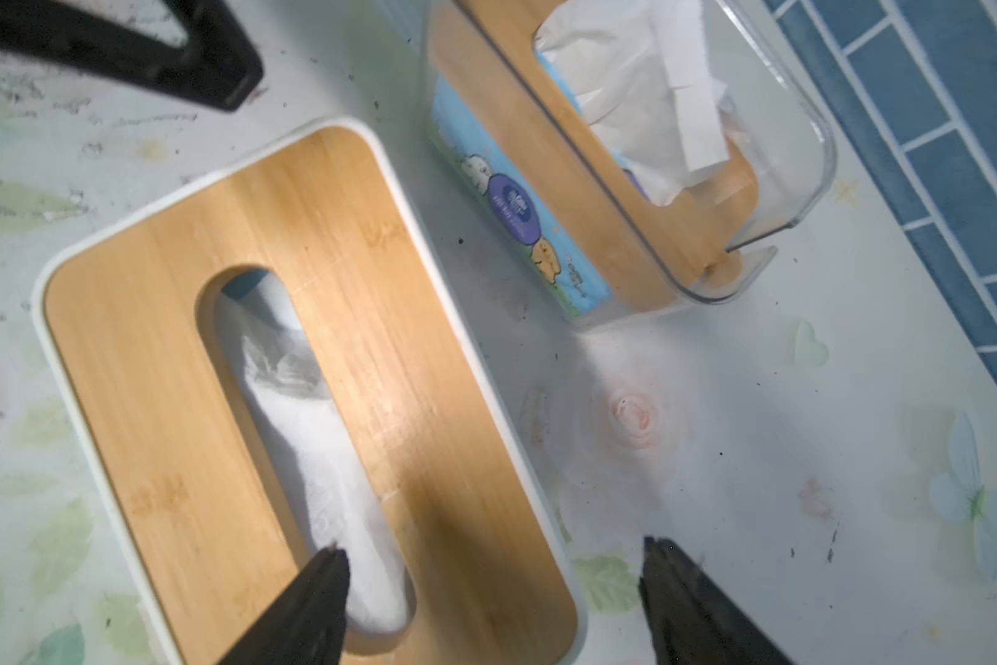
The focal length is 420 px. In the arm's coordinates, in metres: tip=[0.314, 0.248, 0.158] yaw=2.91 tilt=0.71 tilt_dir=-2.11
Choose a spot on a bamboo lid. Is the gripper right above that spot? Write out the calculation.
Bamboo lid: at (157, 387)
Spot straight below the gripper: (461, 524)
Error right in the image ≈ -0.094 m
Error up in the image ≈ 0.036 m
Image right, in the arm's axes = (cos(yaw), sin(yaw)) = (cos(2.91), sin(2.91)) = (-0.973, 0.230)
Image up, in the arm's axes = (-sin(yaw), cos(yaw)) = (-0.230, -0.973)
Move = error right × image right + error up × image up = -0.094 × (-0.973, 0.230) + 0.036 × (-0.230, -0.973) = (0.083, -0.057) m
Target = tip + move = (0.314, 0.248) + (0.083, -0.057) = (0.397, 0.191) m
Length of the move = √(0.083² + (-0.057)²) = 0.101 m
Lined up (within 0.02 m)? 0.101 ≥ 0.02, so no
